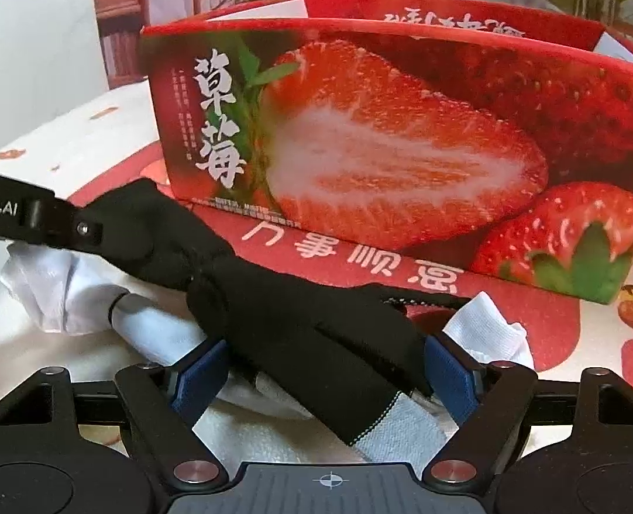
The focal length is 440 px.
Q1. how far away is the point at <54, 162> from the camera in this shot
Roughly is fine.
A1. about 16 inches

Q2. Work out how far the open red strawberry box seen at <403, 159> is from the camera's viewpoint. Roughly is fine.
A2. about 8 inches

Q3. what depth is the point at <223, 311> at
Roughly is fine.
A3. about 6 inches

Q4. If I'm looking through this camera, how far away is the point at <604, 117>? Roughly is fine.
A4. about 6 inches

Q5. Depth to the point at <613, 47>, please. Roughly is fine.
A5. about 10 inches

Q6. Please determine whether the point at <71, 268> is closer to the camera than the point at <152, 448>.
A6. no

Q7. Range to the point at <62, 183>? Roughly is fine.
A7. about 14 inches

